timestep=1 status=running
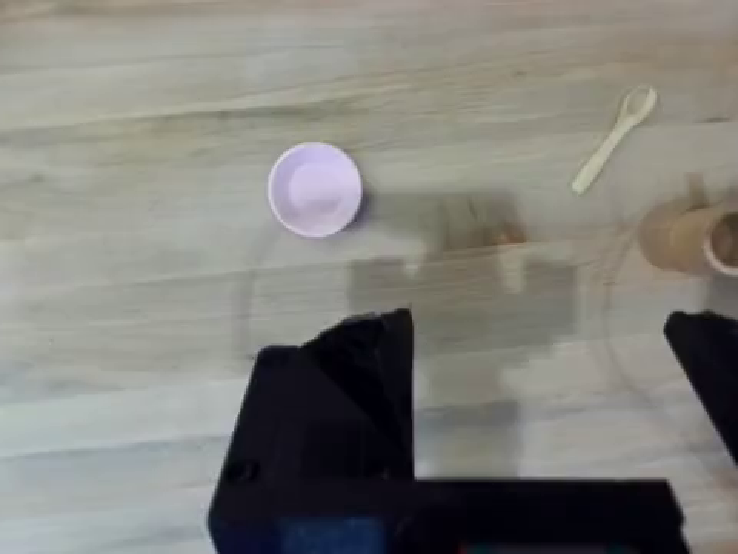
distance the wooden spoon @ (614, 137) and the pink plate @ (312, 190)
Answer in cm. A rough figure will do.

approx. 26 cm

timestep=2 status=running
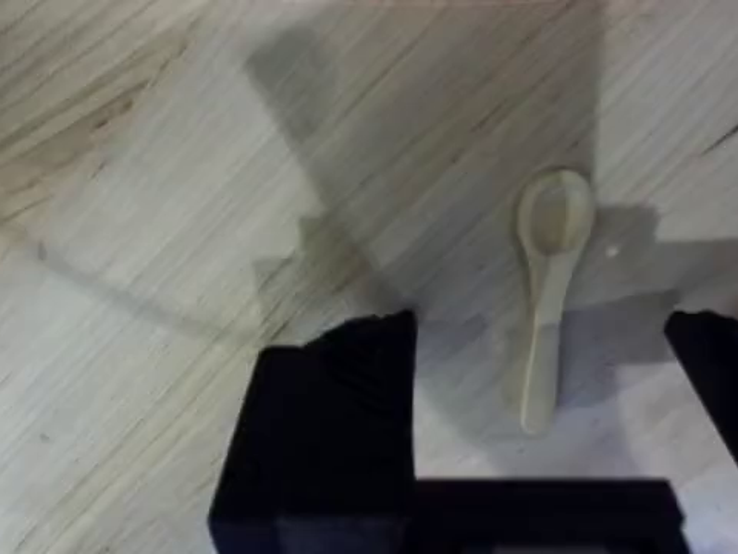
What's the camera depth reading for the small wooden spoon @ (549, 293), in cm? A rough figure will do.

approx. 20 cm

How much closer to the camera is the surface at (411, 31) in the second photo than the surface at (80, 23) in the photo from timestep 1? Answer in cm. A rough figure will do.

33 cm

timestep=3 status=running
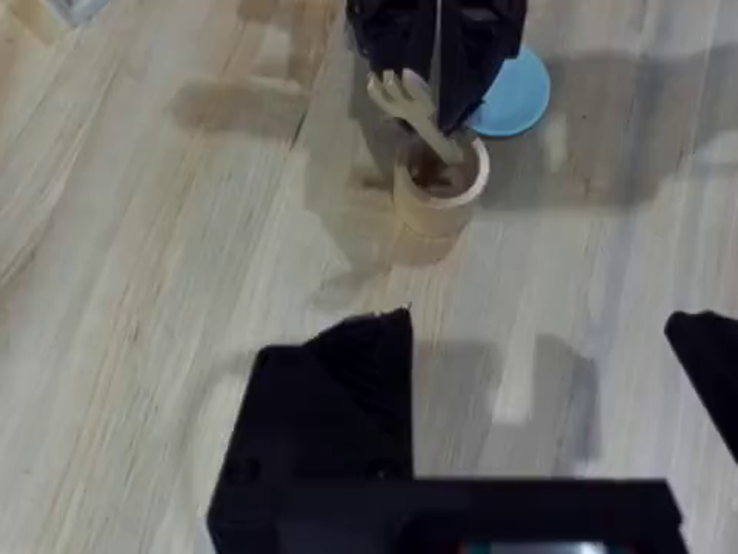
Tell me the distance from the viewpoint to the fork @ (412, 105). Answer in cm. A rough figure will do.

approx. 28 cm

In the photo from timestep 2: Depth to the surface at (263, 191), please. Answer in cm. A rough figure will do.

approx. 18 cm

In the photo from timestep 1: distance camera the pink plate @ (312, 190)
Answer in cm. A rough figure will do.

approx. 48 cm

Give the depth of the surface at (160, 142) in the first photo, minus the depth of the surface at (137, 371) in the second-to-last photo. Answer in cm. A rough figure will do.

28 cm

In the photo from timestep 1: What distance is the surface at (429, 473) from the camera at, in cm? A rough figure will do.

approx. 49 cm

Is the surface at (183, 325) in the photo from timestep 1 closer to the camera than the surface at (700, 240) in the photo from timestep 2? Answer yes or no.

no

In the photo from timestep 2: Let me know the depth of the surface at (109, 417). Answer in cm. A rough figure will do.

approx. 22 cm

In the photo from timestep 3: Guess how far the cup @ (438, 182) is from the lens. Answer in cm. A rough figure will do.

approx. 38 cm

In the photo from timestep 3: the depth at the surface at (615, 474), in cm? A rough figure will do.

approx. 35 cm

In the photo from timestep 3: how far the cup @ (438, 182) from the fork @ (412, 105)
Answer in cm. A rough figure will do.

approx. 11 cm

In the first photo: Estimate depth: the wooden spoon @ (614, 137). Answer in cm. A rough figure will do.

approx. 47 cm

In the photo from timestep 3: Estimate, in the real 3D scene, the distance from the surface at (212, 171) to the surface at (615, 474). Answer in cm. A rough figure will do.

approx. 34 cm

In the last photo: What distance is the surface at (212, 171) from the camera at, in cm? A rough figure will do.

approx. 40 cm

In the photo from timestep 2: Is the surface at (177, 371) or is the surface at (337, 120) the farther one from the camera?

the surface at (177, 371)

